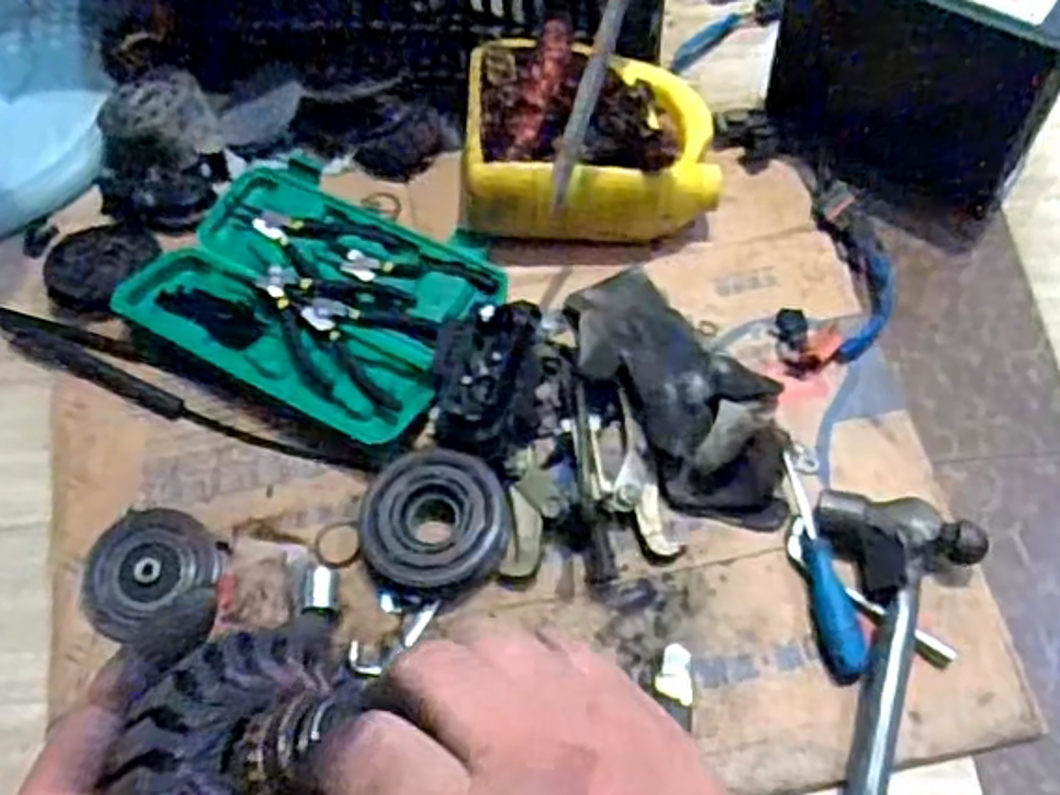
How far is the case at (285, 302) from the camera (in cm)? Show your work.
Edges: (156, 257), (427, 409)
Real size across the view ≈ 28.2 cm
Size in pixels = sqrt((427 - 156)^2 + (409 - 257)^2) = 311 px
Focal length ≈ 1040 px
Depth = focal length * real size / size in pixels = 1040 * 28.2 / 311 = 94.3 cm
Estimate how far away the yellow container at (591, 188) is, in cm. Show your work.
Edges: (460, 172), (723, 174)
Real size across the view ≈ 23.8 cm
Size in pixels = sqrt((723 - 460)^2 + (174 - 172)^2) = 263 px
Depth = focal length * real size / size in pixels = 1040 * 23.8 / 263 = 94.1 cm
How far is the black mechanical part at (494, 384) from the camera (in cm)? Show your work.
Edges: (495, 305), (495, 467)
Real size across the view ≈ 13.0 cm
Size in pixels = 467 - 305 = 162 px
Depth = focal length * real size / size in pixels = 1040 * 13.0 / 162 = 83.5 cm
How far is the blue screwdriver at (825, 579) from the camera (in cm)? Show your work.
Edges: (783, 449), (859, 678)
Real size across the view ≈ 18.1 cm
Size in pixels = sqrt((859 - 783)^2 + (678 - 449)^2) = 241 px
Depth = focal length * real size / size in pixels = 1040 * 18.1 / 241 = 78.1 cm
